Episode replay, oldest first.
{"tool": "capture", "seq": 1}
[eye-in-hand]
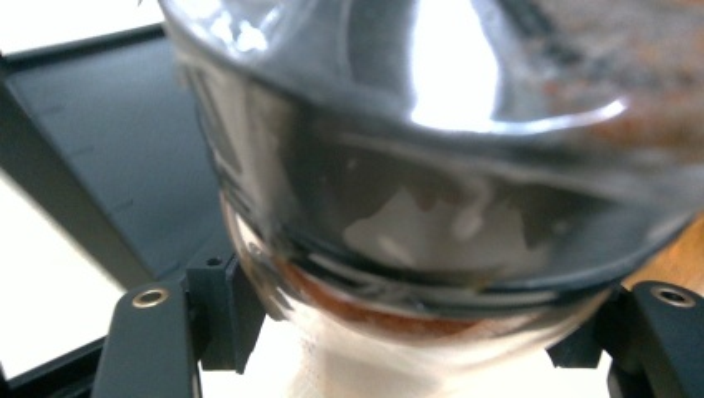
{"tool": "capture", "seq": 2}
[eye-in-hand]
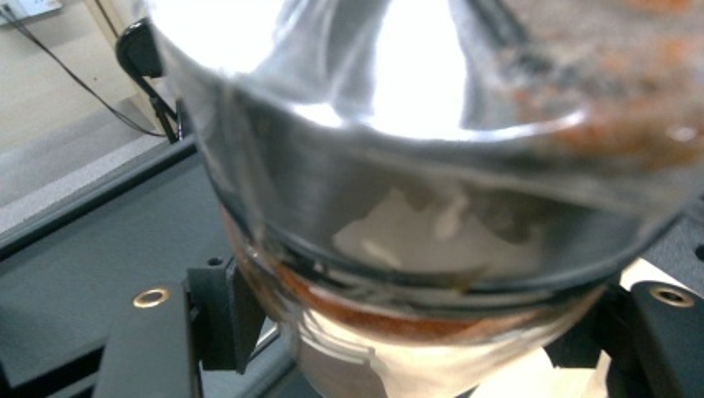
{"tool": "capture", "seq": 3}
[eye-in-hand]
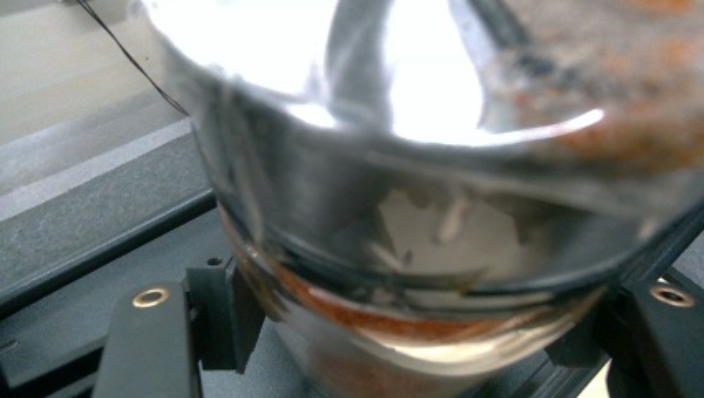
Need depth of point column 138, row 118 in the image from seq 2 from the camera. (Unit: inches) Approximately 60.4 in
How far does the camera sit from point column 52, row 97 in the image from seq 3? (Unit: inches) Approximately 53.1 in
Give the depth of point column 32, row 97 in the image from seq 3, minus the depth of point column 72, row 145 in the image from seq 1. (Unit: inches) 43.2 in
